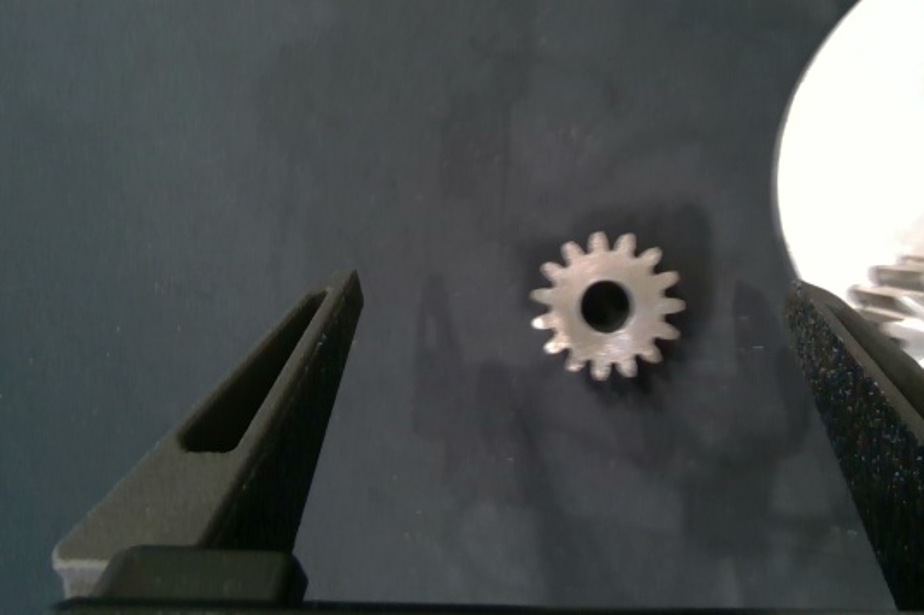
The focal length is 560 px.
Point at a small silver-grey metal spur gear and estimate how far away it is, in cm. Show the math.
Pixel: (607, 302)
Edges: (551, 309), (684, 301)
Span in the image = √((684 − 551)² + (309 − 301)²) = 133 px
Real span ≈ 3.7 cm
Depth = focal length × real span ÷ span in the image = 560 × 3.7 ÷ 133 = 15.6 cm
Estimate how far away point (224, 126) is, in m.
0.19
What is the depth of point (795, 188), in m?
0.17
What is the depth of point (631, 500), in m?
0.19
